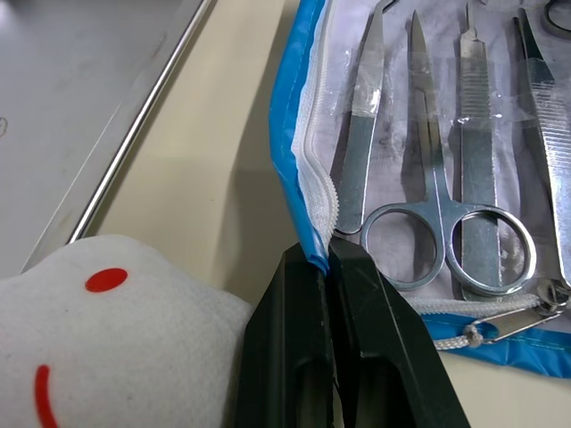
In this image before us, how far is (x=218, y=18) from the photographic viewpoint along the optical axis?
186 millimetres

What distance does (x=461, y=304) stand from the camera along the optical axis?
93 millimetres

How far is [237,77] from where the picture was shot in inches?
6.26

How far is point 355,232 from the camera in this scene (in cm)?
10.7

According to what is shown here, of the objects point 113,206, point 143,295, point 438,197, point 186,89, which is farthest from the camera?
point 186,89

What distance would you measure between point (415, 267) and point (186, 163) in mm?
92

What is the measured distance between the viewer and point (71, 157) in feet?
0.500

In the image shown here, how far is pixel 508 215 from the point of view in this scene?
0.102m

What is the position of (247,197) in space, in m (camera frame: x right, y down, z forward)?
(-0.014, -0.006, 0.124)

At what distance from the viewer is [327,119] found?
5.07 inches

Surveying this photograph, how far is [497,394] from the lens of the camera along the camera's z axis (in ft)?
0.287

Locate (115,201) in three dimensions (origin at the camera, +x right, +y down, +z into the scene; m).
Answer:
(-0.066, -0.005, 0.134)

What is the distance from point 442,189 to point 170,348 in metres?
0.091

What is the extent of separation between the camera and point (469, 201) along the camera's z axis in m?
0.109

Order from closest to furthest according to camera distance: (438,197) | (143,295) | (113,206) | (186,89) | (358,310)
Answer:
1. (358,310)
2. (143,295)
3. (438,197)
4. (113,206)
5. (186,89)

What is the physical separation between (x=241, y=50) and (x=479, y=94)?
0.107 metres

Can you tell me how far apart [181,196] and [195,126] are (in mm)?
35

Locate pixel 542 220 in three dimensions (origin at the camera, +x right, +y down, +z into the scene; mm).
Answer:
(76, 2, 103)

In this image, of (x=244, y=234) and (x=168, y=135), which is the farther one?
(x=168, y=135)

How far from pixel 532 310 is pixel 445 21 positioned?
0.123 metres

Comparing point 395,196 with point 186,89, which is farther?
point 186,89

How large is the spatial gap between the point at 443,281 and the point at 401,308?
4.0 centimetres

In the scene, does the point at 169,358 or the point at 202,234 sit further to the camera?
the point at 202,234
